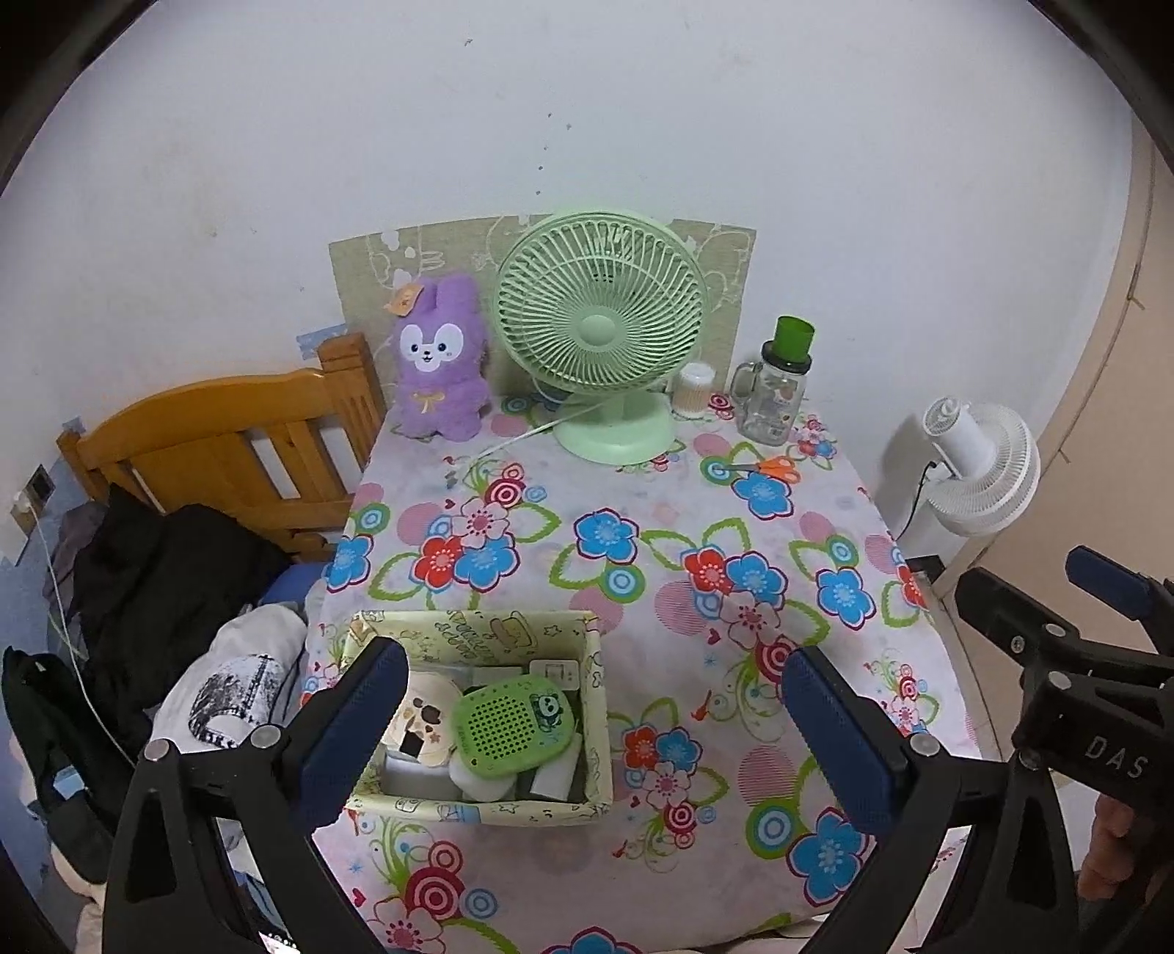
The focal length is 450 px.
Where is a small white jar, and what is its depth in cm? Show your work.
Position in the image: (694, 390)
Endpoints: (687, 418), (698, 361)
Size in pixels = √((698 - 687)² + (418 - 361)²) = 58 px
Actual size ≈ 8.8 cm
Depth = focal length · actual size / size in pixels = 450 · 8.8 / 58 = 68.3 cm
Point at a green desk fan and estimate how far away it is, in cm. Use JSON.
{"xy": [599, 323], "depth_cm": 39.8}
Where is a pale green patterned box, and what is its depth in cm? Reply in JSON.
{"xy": [599, 705], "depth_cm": 29.1}
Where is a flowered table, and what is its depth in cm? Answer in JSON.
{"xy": [624, 529], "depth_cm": 51.7}
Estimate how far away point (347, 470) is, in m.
0.76
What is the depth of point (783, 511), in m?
0.54
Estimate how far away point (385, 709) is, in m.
0.10
